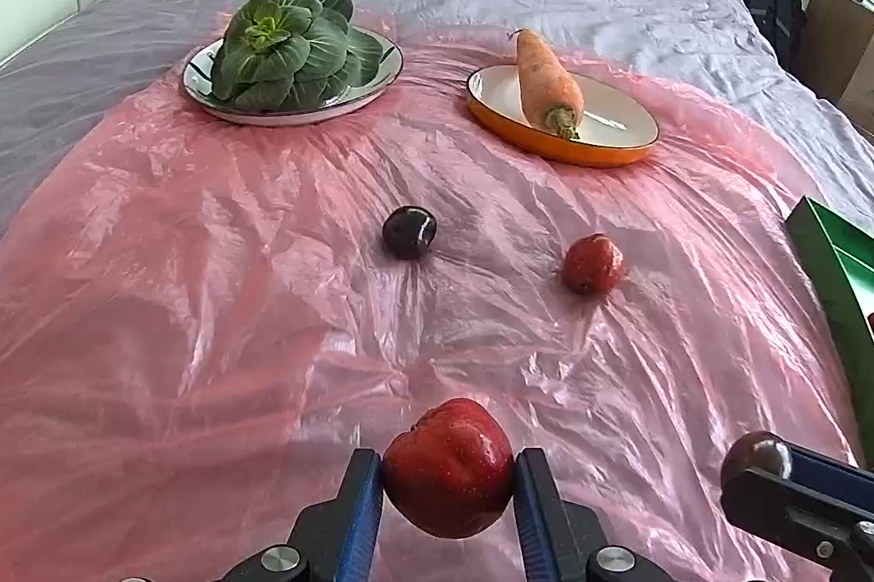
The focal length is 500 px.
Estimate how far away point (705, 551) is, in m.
0.182
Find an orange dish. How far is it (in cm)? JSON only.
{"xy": [620, 130], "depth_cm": 39.7}
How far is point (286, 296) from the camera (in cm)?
22.6
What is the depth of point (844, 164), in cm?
55.3
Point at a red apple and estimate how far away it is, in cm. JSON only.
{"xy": [447, 474], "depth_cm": 10.9}
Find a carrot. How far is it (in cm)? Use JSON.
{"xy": [547, 89], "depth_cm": 34.7}
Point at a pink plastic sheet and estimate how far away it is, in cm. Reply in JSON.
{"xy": [192, 322], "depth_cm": 20.6}
